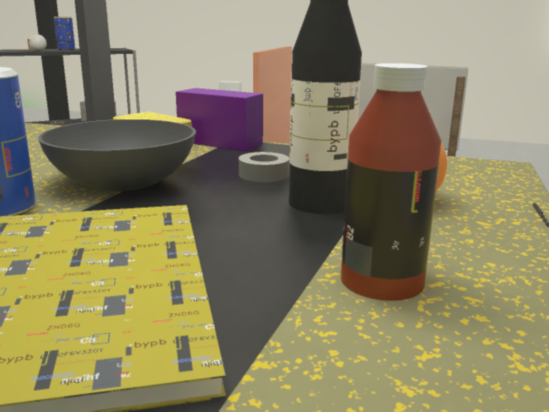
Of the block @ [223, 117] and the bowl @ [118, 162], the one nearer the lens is the bowl.
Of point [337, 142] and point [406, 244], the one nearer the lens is point [406, 244].
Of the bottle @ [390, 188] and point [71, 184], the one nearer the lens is the bottle @ [390, 188].
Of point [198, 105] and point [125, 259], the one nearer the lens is point [125, 259].
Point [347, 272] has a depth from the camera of thirty-five centimetres.
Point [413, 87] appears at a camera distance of thirty-one centimetres.
